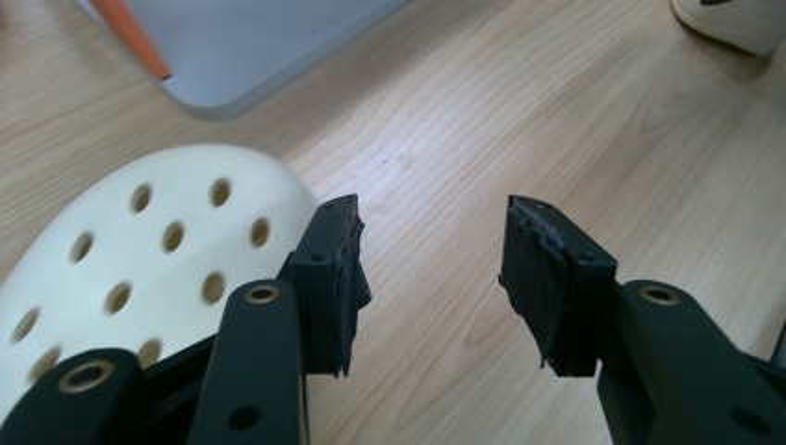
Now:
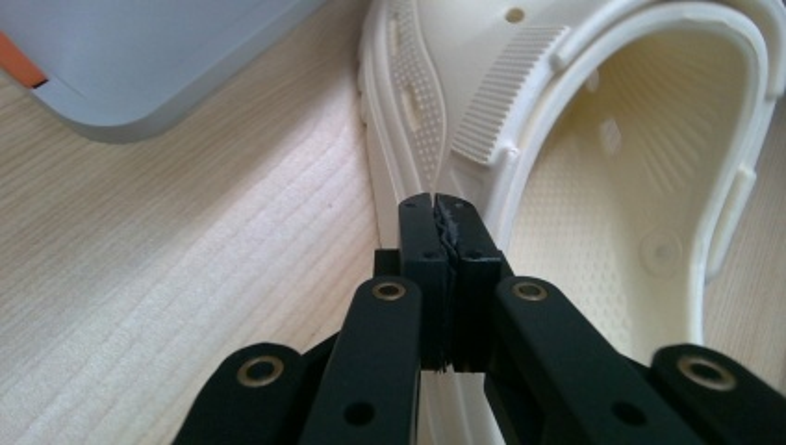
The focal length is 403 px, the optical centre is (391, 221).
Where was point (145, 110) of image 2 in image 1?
[230, 98]
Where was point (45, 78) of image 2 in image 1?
[170, 74]
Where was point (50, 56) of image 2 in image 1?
[174, 61]
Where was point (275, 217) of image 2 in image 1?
[312, 180]
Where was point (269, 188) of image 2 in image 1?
[310, 159]
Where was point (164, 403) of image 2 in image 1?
hidden
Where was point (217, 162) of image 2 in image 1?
[275, 138]
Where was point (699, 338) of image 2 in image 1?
hidden
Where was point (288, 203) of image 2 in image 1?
[322, 170]
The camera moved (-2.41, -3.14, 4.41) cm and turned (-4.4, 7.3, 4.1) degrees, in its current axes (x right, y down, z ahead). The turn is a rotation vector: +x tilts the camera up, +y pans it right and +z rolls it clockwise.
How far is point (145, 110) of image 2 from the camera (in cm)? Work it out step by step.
In image 1: (230, 98)
Lens distortion: small
Without the rotation = (230, 98) rotated by (4.4, -7.3, -4.1) degrees = (151, 69)
Disparity in y = 69 - 110 = -41 px
Pixels from centre = 69 - 221 = -152 px
Depth = (focal length × move down - pixels from centre × move ahead) / disparity = (403 × (-3.14) - (-152) × 4.41) / (-41) = (-1265.42 - (-670.32)) / (-41) = -595.1 / (-41) = 14.5 cm
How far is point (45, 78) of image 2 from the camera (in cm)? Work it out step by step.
In image 1: (170, 74)
Lens distortion: small
Without the rotation = (170, 74) rotated by (4.4, -7.3, -4.1) degrees = (76, 43)
Disparity in y = 43 - 78 = -35 px
Pixels from centre = 43 - 221 = -178 px
Depth = (focal length × move down - pixels from centre × move ahead) / disparity = (403 × (-3.14) - (-178) × 4.41) / (-35) = (-1265.42 - (-784.98)) / (-35) = -480.44 / (-35) = 13.7 cm
